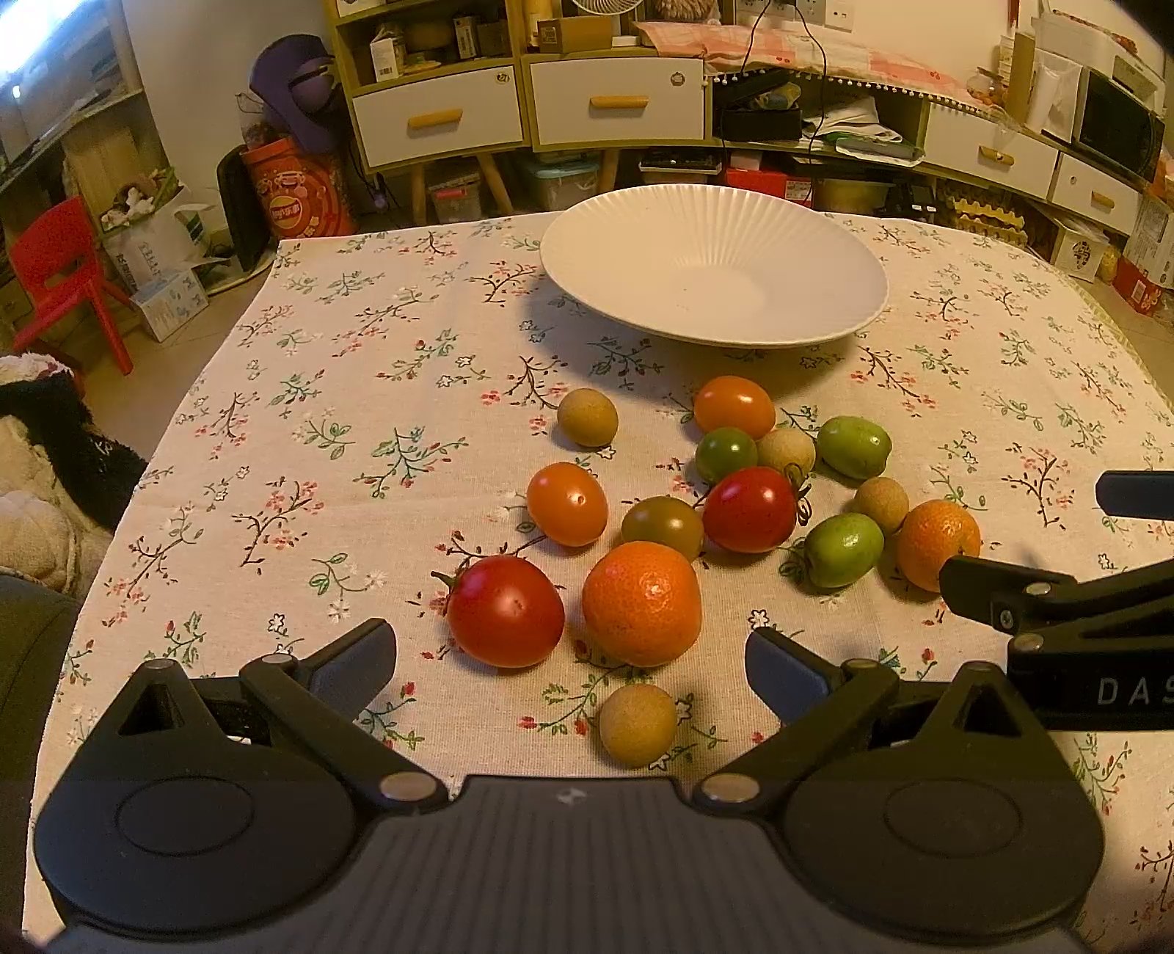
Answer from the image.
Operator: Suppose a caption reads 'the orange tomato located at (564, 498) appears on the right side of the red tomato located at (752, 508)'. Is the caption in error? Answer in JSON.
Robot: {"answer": "yes"}
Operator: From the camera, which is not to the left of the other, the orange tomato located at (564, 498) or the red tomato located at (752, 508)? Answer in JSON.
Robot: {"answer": "the red tomato"}
